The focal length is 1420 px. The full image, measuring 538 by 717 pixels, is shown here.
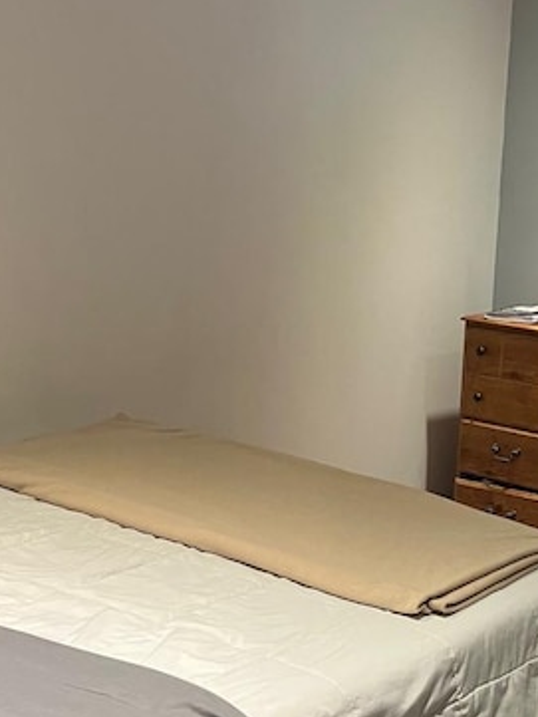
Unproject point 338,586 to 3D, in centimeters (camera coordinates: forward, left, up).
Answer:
(242, -12, -39)

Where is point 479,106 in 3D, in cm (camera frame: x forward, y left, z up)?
(484, -72, 86)

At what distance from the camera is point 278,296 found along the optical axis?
13.8 ft

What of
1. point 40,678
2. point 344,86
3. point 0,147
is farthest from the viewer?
point 344,86

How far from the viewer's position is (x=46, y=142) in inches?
139

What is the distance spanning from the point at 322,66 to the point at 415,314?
94 centimetres

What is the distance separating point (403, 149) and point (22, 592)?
2.55m

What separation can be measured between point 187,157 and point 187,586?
1.74 m

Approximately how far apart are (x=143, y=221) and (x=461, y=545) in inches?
61.3

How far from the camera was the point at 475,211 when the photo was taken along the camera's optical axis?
4905 millimetres

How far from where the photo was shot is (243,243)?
13.4 ft

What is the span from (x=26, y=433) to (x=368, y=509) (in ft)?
3.68

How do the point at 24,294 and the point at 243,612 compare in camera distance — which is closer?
the point at 243,612

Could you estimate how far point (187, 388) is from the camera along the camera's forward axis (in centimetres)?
400

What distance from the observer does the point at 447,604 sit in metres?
2.34

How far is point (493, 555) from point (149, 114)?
5.71 ft

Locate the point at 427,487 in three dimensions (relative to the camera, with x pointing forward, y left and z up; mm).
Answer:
(4901, -553, -449)

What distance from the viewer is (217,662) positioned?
2.12 meters

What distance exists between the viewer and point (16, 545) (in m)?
2.65

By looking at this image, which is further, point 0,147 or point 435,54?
point 435,54

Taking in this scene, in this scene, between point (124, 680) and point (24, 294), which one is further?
point (24, 294)

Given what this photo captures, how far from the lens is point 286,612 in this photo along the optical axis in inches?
91.5

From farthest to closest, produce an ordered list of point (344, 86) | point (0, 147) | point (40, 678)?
point (344, 86) > point (0, 147) > point (40, 678)
